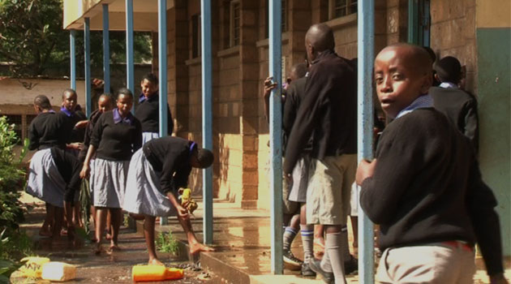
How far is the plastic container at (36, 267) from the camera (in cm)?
941.4
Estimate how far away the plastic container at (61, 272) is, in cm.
918.8
